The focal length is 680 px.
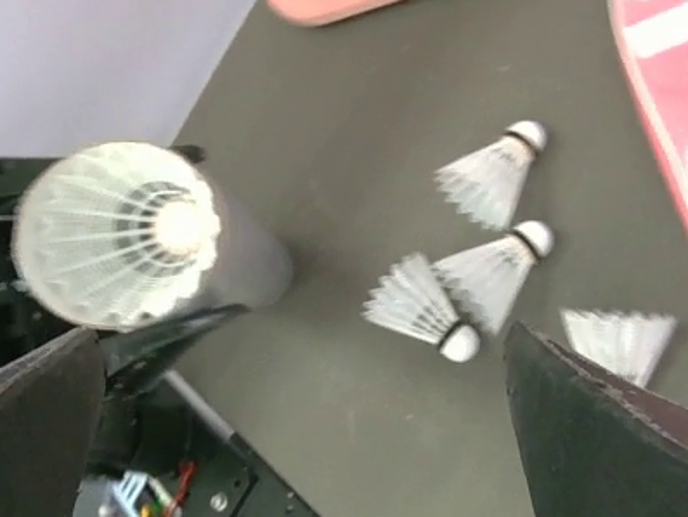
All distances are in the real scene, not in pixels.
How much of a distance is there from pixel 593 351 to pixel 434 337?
0.376 ft

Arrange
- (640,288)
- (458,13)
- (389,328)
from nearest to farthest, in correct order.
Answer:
(640,288) → (389,328) → (458,13)

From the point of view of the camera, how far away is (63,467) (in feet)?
0.404

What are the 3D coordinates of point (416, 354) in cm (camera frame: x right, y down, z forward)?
(5.4, 7.2, 51.5)

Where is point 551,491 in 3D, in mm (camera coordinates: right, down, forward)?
(37, 42, 123)

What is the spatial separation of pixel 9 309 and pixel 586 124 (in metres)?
0.401

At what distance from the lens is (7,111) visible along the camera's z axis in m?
0.695

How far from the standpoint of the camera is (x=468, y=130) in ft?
1.807

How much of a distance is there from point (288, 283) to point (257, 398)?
0.103 meters

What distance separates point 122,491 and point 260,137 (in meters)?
0.370

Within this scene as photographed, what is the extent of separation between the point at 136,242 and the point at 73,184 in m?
0.029

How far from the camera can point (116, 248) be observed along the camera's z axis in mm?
232

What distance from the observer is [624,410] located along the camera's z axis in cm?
9.9

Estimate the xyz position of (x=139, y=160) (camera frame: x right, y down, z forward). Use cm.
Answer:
(-6.8, -3.2, 22.3)

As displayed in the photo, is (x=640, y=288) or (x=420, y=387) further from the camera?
(x=420, y=387)

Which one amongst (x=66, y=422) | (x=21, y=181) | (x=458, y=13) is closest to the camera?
(x=66, y=422)

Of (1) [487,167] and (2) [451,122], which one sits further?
(2) [451,122]

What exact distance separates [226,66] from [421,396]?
1.469 feet

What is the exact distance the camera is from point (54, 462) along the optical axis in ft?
0.388

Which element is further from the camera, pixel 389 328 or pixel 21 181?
pixel 389 328

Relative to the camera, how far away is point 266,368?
59.0 cm

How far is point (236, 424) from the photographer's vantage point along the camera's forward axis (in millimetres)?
590

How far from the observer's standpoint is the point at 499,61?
555mm
